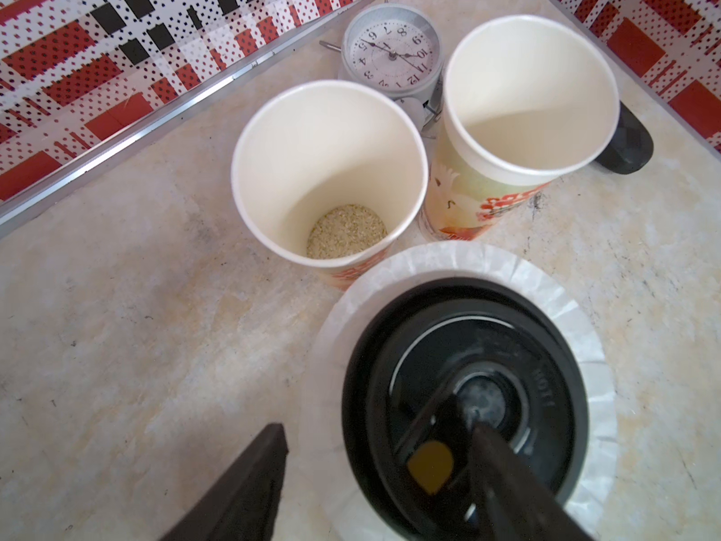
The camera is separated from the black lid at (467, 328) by 10.3cm.
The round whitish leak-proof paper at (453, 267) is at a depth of 12.1cm.
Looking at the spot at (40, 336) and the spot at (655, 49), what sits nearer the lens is the spot at (40, 336).
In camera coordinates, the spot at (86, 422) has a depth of 28.0cm.
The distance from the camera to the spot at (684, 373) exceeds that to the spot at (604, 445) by 16.7cm.
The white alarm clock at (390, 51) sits 30.8cm from the camera.
